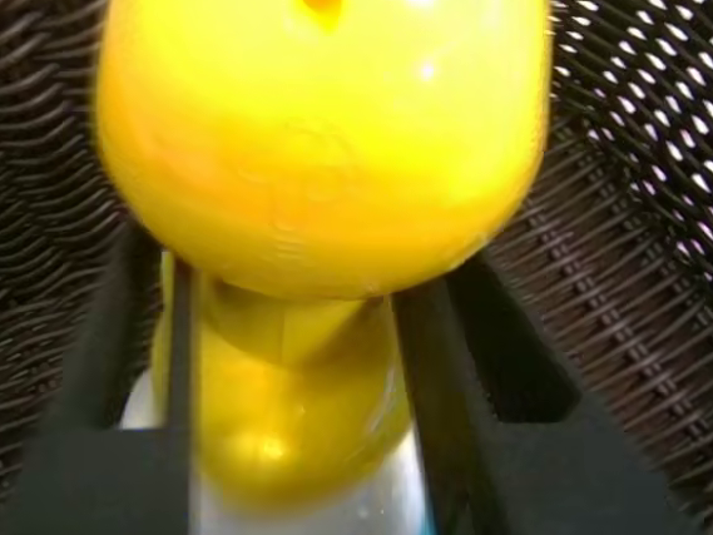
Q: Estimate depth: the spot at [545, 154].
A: ~26.2 centimetres
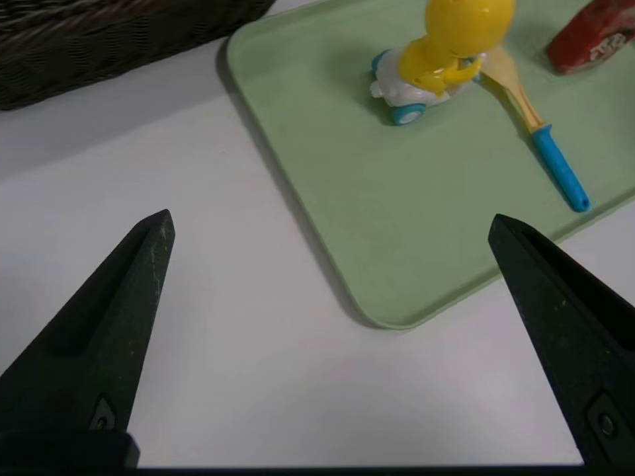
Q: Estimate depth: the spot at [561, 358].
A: ~9.3 centimetres
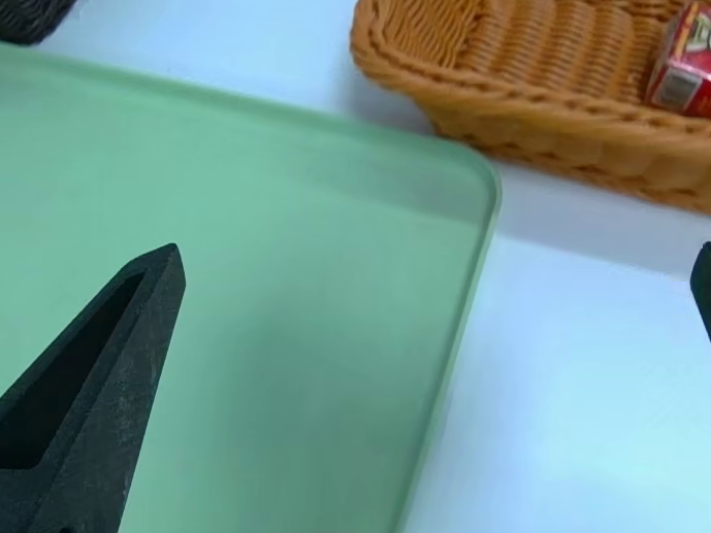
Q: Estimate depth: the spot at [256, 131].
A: ~39.8 centimetres
